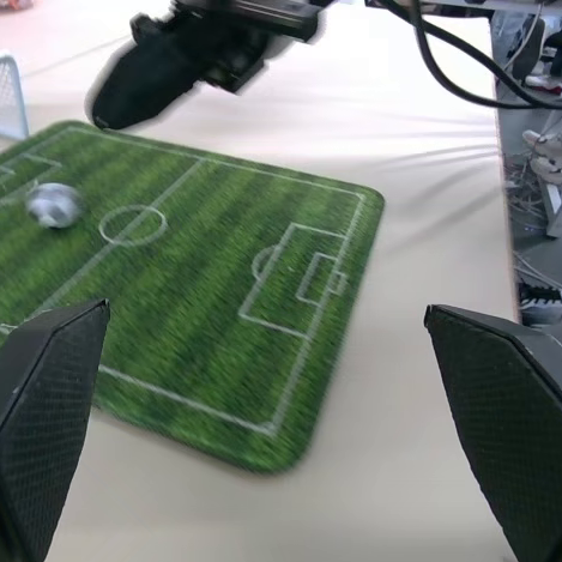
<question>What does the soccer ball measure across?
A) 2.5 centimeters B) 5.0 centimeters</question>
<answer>A</answer>
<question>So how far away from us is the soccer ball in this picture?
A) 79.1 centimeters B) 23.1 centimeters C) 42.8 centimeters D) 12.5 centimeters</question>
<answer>B</answer>
